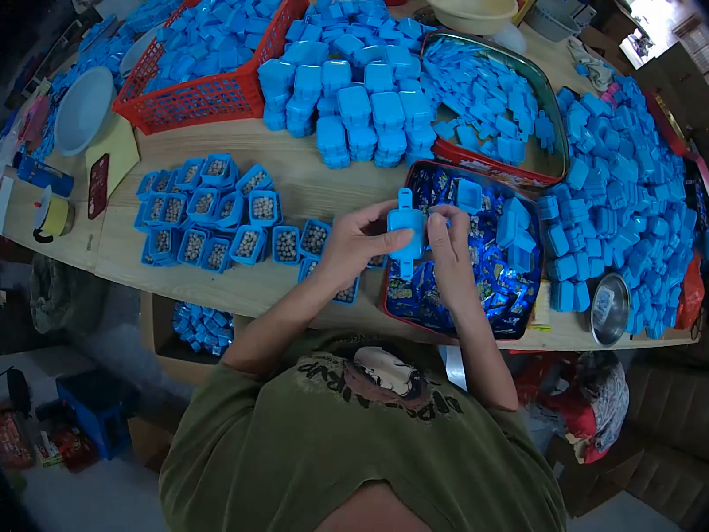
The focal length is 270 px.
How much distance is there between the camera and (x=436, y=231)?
10.72 inches

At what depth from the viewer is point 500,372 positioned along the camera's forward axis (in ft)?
0.994

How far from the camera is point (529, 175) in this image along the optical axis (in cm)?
40.5

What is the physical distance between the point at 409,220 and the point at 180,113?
527 millimetres

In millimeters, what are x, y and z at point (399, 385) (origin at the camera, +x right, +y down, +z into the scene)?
(51, 138, 290)

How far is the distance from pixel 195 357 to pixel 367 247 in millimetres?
1104

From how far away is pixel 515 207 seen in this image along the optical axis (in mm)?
397

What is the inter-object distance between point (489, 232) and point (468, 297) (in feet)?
0.627

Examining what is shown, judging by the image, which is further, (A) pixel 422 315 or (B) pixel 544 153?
(B) pixel 544 153

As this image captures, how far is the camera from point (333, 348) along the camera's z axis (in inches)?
15.36

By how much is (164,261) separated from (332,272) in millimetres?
308

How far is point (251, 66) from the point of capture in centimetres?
33.1

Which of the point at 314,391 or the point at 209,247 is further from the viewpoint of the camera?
the point at 209,247

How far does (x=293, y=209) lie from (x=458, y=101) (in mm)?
387

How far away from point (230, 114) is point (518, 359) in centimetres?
136.6

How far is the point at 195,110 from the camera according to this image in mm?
422

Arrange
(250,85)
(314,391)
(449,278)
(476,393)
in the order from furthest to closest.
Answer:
(250,85)
(476,393)
(449,278)
(314,391)

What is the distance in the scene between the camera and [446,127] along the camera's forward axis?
0.452 m

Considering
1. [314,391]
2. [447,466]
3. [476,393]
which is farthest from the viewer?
[476,393]

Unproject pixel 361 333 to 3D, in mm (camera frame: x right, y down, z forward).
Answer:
(10, 100, 398)

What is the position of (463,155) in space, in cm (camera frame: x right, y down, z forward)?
(18.0, -18.7, 40.3)

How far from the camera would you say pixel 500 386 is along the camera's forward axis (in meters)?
0.305
